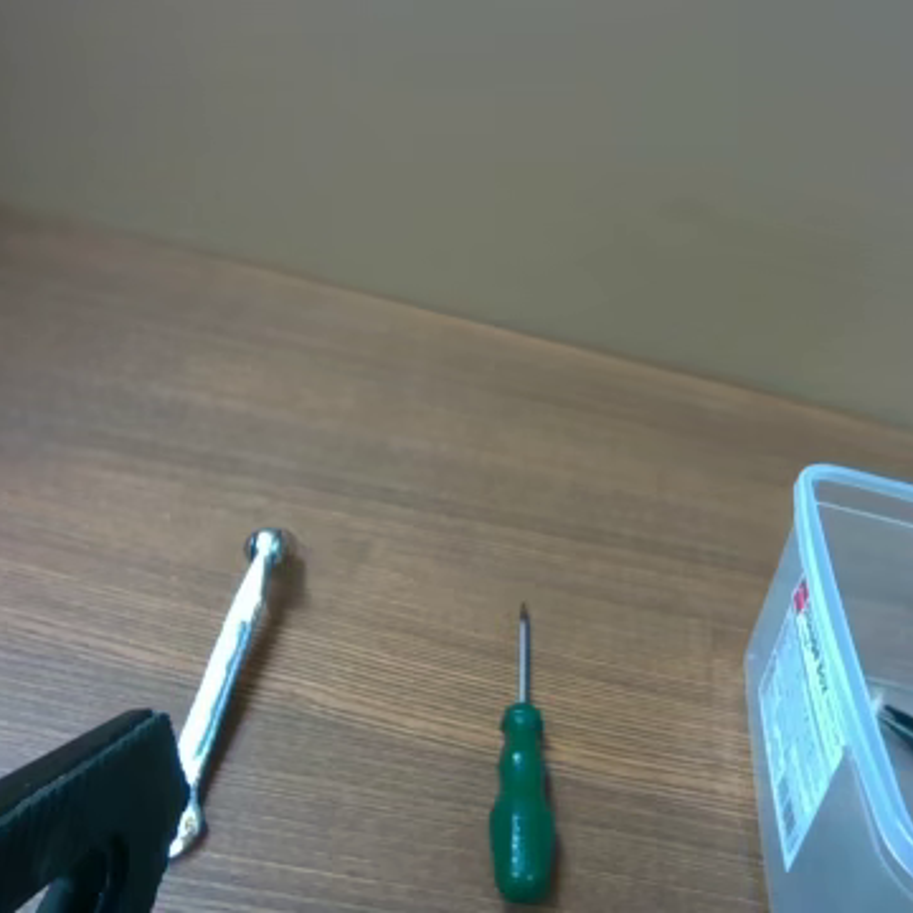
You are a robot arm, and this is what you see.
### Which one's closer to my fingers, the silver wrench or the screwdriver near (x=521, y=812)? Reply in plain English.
That would be the screwdriver.

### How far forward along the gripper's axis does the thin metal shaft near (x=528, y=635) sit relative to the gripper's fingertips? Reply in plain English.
21.3 cm more.

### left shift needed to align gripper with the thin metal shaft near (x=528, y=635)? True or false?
true

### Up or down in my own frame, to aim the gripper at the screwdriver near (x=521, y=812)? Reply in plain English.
Go down.

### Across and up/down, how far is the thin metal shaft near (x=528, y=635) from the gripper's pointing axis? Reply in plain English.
Move 2.1 cm left and 15.1 cm down.

